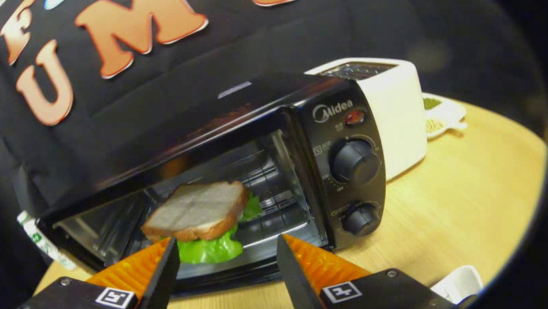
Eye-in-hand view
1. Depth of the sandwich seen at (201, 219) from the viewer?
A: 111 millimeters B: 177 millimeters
B
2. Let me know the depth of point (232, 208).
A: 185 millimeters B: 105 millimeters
A
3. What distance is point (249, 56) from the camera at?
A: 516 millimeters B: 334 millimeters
A
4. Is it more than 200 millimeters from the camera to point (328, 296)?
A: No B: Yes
A
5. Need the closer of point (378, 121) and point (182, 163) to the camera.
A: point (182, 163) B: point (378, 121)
A
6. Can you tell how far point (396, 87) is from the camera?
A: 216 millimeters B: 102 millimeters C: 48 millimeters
A
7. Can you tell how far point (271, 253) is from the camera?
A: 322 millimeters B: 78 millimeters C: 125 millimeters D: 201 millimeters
D
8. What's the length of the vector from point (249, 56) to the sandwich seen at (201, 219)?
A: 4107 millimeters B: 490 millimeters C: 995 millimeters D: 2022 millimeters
B
